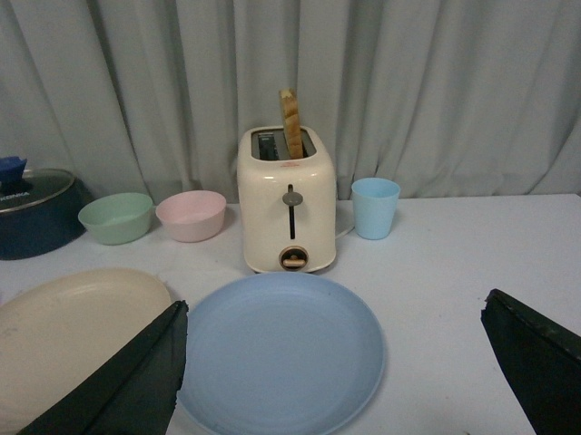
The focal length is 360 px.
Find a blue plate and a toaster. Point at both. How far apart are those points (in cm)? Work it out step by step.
Blue plate: pixel (285, 352), depth ~ 39.9 cm
Toaster: pixel (287, 195), depth ~ 43.0 cm
Difference across the image ~ 17.7 cm
Depth difference = 43.0 - 39.9 = 3.1 cm
Straight-line distance = sqrt(difference across the image**2 + depth difference**2) = sqrt(17.7**2 + 3.1**2) = 18.0 cm
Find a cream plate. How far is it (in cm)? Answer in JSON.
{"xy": [69, 323], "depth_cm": 44.6}
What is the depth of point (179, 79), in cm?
58.3
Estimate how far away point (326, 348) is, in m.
0.402
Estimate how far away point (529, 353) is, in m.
0.082
